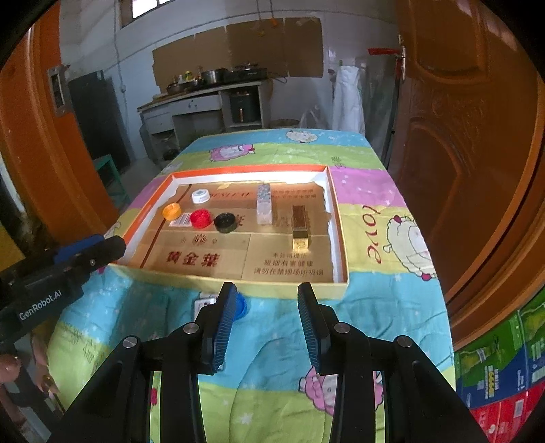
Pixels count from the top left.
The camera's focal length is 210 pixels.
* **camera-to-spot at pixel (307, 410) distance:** 12.9 centimeters.
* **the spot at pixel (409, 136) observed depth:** 70.9 centimeters.
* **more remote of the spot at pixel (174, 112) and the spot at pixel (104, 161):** The spot at pixel (174, 112).
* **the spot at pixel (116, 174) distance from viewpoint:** 130.7 centimeters.
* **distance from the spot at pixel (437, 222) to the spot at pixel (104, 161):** 195.4 centimeters.
